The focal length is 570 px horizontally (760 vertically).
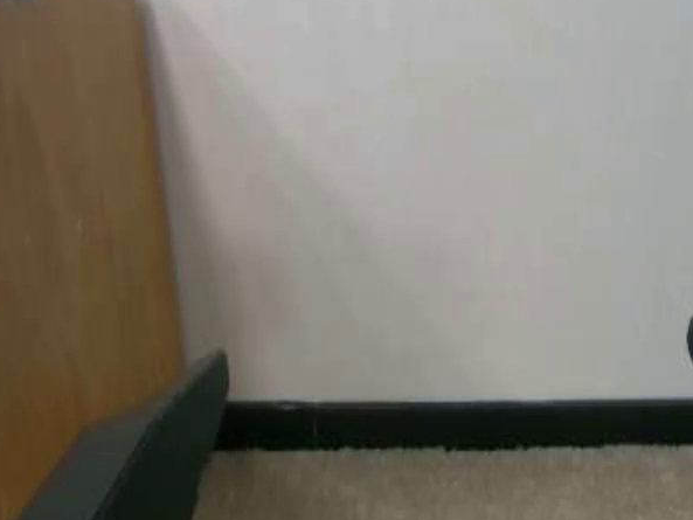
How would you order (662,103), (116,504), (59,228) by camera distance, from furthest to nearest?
1. (662,103)
2. (59,228)
3. (116,504)

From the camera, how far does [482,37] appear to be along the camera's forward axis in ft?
1.95

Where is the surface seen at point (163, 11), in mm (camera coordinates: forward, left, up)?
(624, 186, 192)

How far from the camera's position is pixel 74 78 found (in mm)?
502

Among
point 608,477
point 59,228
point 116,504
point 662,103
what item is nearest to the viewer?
point 116,504

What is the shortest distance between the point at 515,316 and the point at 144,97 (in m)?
0.46

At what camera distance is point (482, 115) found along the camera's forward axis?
2.023ft

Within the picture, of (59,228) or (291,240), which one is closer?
(59,228)

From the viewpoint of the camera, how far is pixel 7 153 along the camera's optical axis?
425mm

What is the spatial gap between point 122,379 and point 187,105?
0.23m

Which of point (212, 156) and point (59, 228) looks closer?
point (59, 228)

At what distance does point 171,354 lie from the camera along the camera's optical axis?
0.69 metres

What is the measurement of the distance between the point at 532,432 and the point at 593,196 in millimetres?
246

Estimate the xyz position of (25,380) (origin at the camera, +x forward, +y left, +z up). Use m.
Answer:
(0.440, 0.230, -0.066)

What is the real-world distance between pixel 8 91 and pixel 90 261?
133 mm

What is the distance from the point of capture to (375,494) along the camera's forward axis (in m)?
0.68

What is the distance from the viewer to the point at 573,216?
25.06 inches

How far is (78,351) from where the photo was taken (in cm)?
50.9

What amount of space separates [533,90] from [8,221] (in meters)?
0.48

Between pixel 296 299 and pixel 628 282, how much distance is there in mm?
402

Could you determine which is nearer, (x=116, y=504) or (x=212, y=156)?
(x=116, y=504)

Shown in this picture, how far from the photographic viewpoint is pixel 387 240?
670 millimetres

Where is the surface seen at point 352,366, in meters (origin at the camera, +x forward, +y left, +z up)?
(0.722, -0.010, -0.101)
